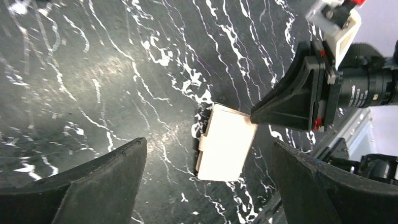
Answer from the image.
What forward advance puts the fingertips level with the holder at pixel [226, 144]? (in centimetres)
9.4 cm

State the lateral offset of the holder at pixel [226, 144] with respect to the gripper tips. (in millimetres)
Right 24 mm

